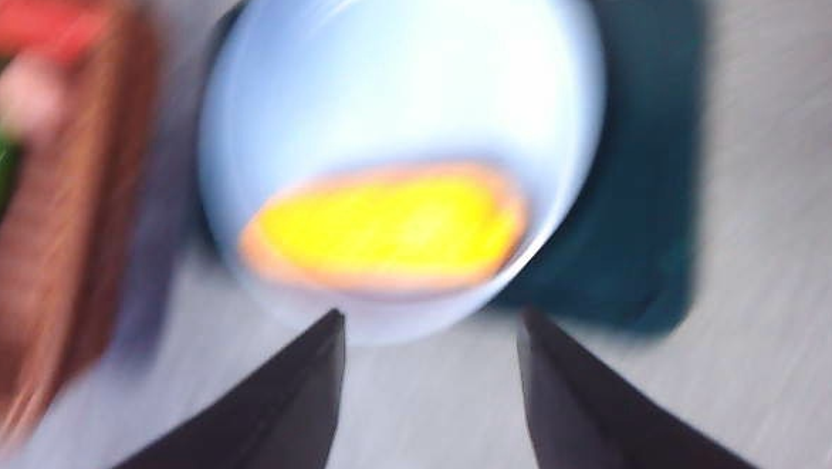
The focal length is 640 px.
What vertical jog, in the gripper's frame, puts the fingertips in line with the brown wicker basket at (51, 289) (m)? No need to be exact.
Down: 0.10 m

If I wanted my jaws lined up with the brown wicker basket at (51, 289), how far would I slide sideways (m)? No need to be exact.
Left: 0.19 m

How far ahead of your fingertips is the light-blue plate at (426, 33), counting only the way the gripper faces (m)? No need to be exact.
0.22 m

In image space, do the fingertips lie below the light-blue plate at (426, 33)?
Yes

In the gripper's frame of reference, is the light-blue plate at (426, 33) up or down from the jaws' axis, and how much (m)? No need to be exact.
Up: 0.02 m

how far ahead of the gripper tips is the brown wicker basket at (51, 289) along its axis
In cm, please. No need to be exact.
17 cm

